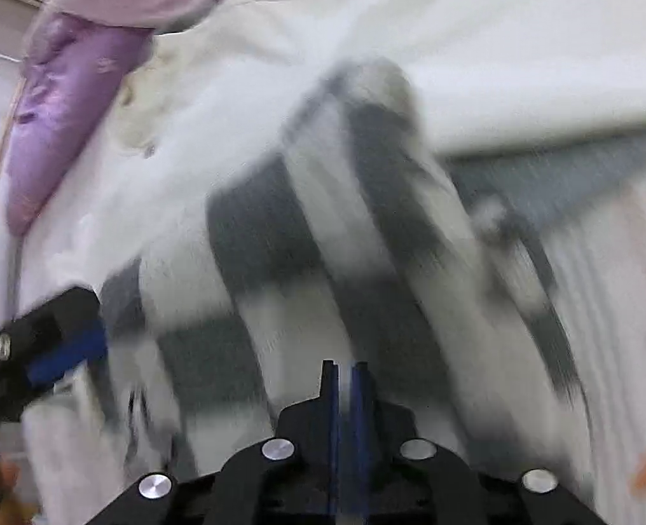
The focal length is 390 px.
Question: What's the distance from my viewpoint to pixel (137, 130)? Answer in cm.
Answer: 51.0

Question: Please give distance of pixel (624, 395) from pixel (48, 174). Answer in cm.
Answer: 110.0

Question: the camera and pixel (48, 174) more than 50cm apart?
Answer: Yes

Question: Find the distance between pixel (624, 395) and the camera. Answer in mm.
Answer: 151

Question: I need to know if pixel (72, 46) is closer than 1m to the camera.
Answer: Yes

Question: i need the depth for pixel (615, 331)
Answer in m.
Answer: 0.160

